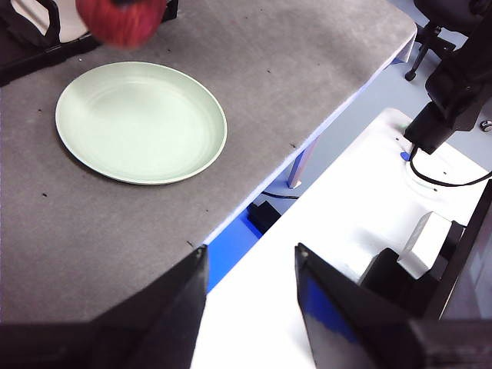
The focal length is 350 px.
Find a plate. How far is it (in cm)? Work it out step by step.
Position in the image: (140, 121)
Edges: (55, 123), (226, 123)
Size in pixels = 226 - 55 = 171 px
Physical size ≈ 19.6 cm
Depth = focal length * physical size / size in pixels = 350 * 19.6 / 171 = 40.1 cm
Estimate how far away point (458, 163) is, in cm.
57.8
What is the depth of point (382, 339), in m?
0.065
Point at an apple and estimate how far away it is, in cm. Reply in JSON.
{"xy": [122, 20], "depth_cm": 32.8}
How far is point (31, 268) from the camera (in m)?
0.323
